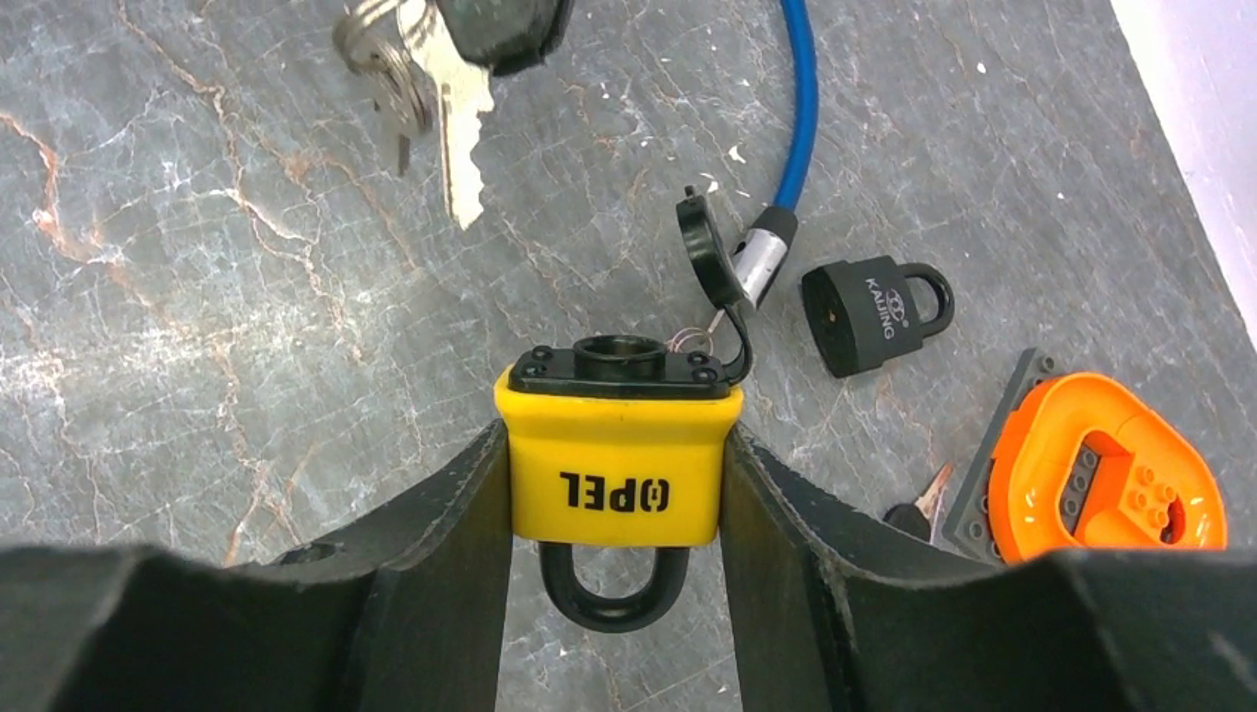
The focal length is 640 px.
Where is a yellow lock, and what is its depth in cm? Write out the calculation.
Position in the image: (617, 408)
Edge pixels: (509, 442), (724, 442)
Size in pixels = 724 - 509 = 215 px
True size ≈ 4.2 cm
Depth = focal length × true size / size in pixels = 640 × 4.2 / 215 = 12.5 cm
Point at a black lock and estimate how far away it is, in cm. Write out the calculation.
Position in the image: (870, 330)
Edge pixels: (864, 260), (896, 356)
Size in pixels = √((896 - 864)² + (356 - 260)²) = 101 px
True size ≈ 5.1 cm
Depth = focal length × true size / size in pixels = 640 × 5.1 / 101 = 32.3 cm
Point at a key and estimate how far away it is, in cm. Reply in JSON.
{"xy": [464, 97], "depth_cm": 9.5}
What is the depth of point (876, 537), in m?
0.081
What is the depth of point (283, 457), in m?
0.253
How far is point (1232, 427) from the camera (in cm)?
41.6
